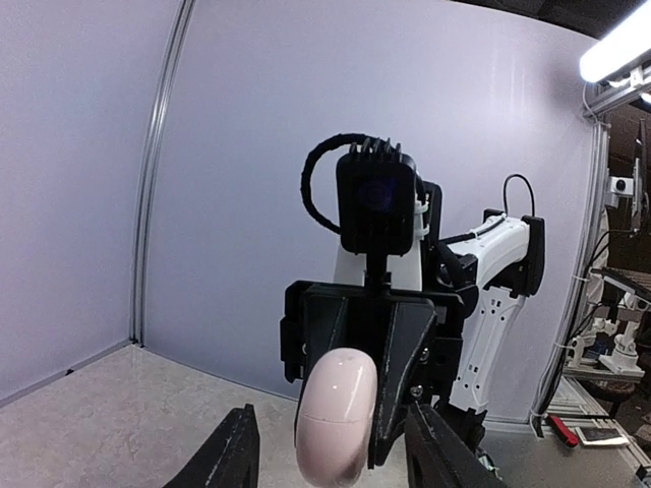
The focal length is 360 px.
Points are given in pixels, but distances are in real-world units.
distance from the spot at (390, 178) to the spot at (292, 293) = 88mm
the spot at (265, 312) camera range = 787mm
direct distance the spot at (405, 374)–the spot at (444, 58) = 729mm
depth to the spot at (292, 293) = 202mm
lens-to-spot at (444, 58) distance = 666mm
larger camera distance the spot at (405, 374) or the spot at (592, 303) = The spot at (592, 303)
